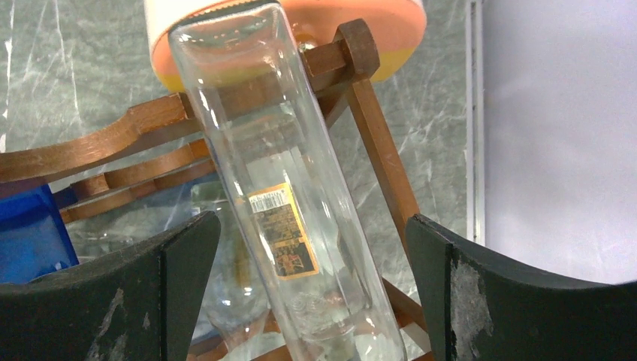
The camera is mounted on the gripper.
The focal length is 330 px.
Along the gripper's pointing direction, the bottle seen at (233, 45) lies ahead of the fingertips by 0.051 metres.
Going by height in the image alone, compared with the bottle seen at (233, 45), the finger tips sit lower.
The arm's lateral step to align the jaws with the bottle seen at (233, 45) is 0.033 metres to the left.
